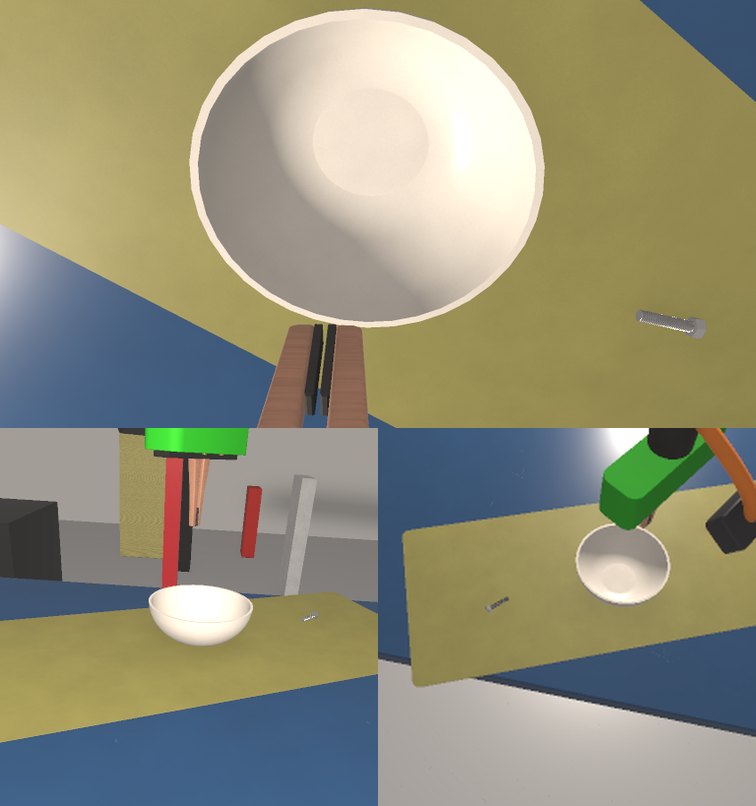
The distance between the lens and the bowl at 367,168 is twenty-five centimetres.
A straight line from the bolt at 674,323 to the bowl at 367,168 would be seventeen centimetres long.
In camera coordinates, the bolt at 674,323 has a depth of twenty-nine centimetres.
The camera sees the spot at 30,291 at a depth of thirty centimetres.
The estimated distance from the spot at 563,382 to the spot at 338,100 is twenty centimetres.
The depth of the spot at 563,382 is thirty-two centimetres.
